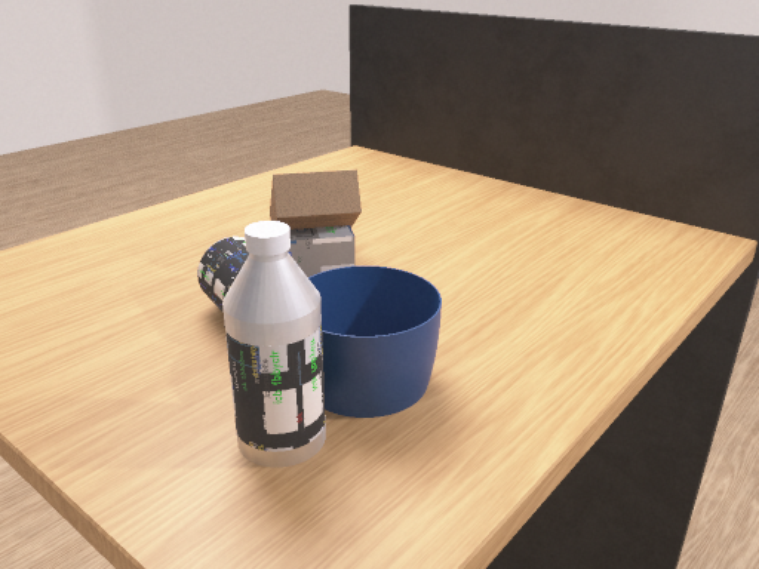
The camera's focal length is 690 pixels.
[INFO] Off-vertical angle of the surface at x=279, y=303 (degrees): 31°
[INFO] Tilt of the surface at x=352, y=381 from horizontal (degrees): 84°
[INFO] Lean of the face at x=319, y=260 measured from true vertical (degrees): 0°
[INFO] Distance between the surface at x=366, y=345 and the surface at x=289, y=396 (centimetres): 7.3cm
